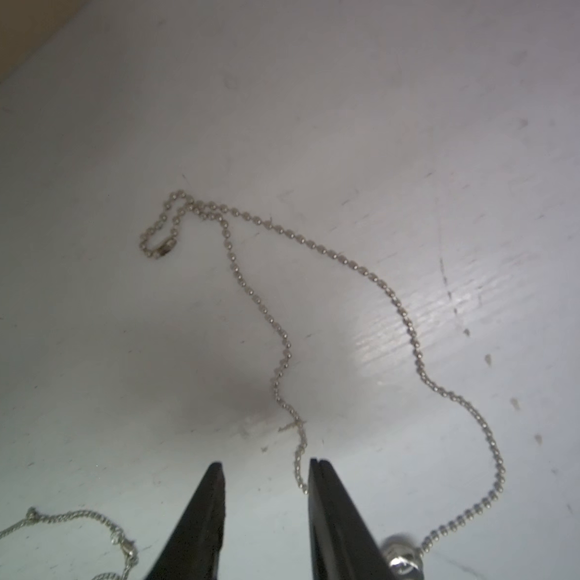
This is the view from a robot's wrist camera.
<question>I need the distance from the fingertips to the round pendant near [399, 550]. (in centimetres) Answer in JSON.</question>
<answer>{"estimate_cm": 7.3}</answer>
